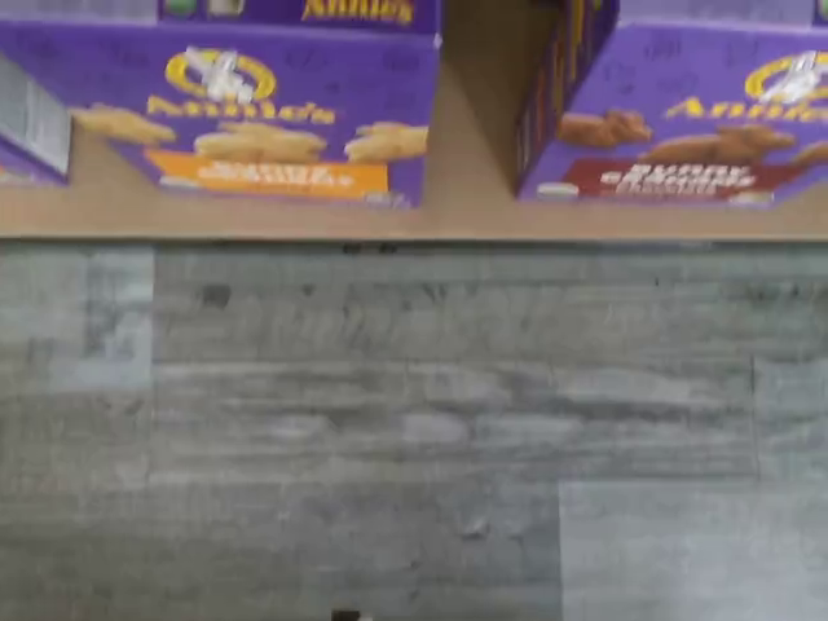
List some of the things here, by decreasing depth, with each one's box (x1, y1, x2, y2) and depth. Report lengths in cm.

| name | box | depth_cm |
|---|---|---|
| purple cracker box | [0, 54, 71, 185] | 37.4 |
| purple cracker box | [519, 0, 828, 207] | 27.9 |
| purple cracker box | [0, 0, 441, 208] | 26.8 |

